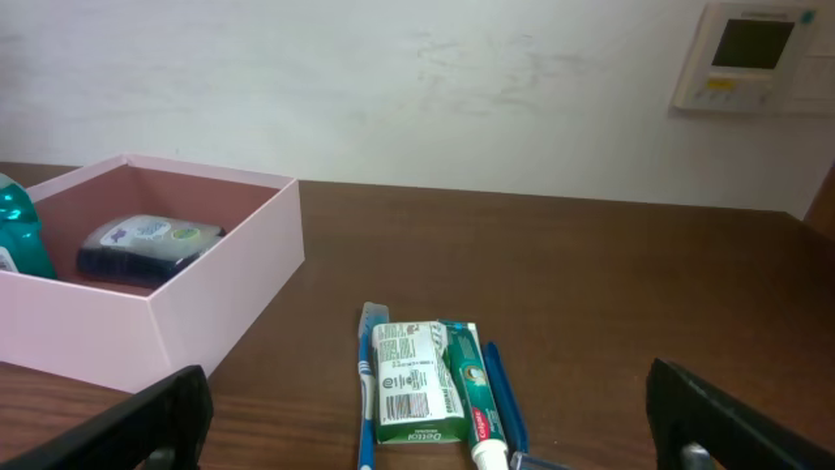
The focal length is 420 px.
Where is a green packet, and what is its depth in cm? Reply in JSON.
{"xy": [419, 413], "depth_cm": 25.3}
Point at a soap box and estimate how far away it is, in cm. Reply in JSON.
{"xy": [97, 332], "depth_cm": 25.8}
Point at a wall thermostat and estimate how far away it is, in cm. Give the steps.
Pixel: (752, 37)
Opposite edges: (690, 55), (799, 61)
Size in the image = sqrt((799 - 690)^2 + (61 - 55)^2) = 109 px
Real size: about 14.0 cm
Distance from the camera = focal length * real size / size in the image = 420 * 14.0 / 109 = 53.9 cm
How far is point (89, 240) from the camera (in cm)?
36.8
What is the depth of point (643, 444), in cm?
8.6
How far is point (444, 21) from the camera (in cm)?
51.8
